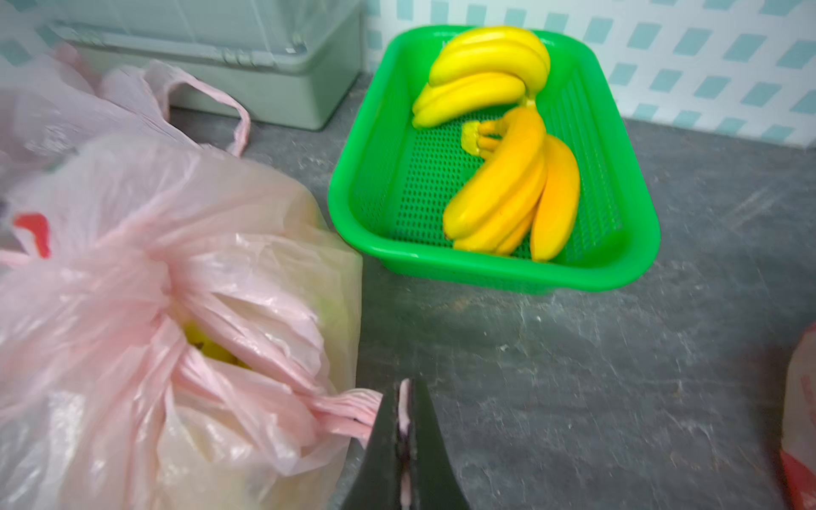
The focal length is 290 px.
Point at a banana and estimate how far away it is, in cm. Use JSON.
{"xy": [553, 222], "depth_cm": 27.2}
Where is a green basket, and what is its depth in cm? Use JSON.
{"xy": [403, 168], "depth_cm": 39.7}
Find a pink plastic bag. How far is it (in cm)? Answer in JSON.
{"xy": [157, 227], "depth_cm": 12.5}
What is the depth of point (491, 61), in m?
0.371
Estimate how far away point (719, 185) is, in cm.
37.8
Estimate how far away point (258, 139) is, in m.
0.445
